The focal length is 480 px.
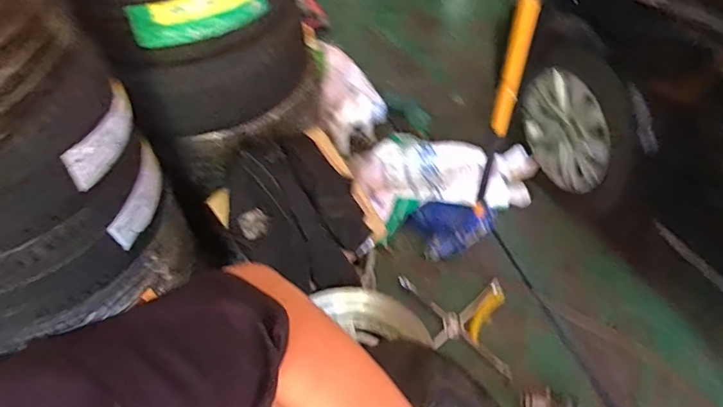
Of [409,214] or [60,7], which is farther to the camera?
[409,214]

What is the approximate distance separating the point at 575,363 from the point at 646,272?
0.552 m

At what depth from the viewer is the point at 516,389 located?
4.890 feet

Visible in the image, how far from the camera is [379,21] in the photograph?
2.746m

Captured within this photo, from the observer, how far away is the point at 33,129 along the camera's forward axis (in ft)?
2.844

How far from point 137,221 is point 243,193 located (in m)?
0.304

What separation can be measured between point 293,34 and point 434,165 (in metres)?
0.801

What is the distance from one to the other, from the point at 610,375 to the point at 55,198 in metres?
1.623

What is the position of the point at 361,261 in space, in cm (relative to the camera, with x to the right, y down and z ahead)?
(0.1, 18.8, 155.4)

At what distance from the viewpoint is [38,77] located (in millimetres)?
848

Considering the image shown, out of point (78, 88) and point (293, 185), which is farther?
point (293, 185)

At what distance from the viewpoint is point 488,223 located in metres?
1.791

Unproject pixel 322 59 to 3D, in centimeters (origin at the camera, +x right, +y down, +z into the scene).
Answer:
(-16.3, -60.4, 201.6)

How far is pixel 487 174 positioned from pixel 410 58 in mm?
1306

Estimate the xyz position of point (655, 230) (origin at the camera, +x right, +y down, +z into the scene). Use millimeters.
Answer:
(1108, 100, 1809)

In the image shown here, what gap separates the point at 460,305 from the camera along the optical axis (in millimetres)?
1763

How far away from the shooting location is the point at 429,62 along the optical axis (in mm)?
2686

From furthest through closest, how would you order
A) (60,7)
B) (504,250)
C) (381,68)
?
(381,68)
(504,250)
(60,7)

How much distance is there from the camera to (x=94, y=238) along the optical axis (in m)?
1.109

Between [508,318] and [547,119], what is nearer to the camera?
[508,318]

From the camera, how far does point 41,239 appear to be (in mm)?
1009

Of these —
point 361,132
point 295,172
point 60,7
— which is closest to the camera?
point 60,7

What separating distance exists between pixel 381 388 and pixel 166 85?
1.210 metres
